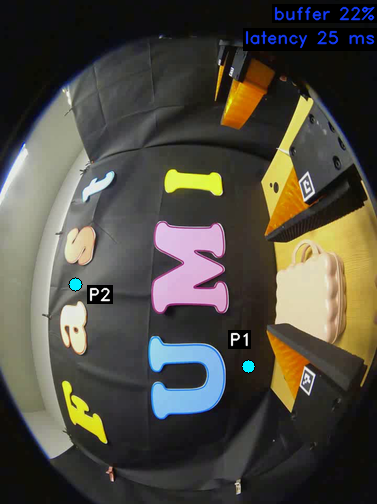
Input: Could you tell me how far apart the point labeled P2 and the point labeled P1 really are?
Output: 931 millimetres
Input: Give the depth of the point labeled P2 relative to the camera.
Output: 597 millimetres
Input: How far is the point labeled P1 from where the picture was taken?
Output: 506 millimetres
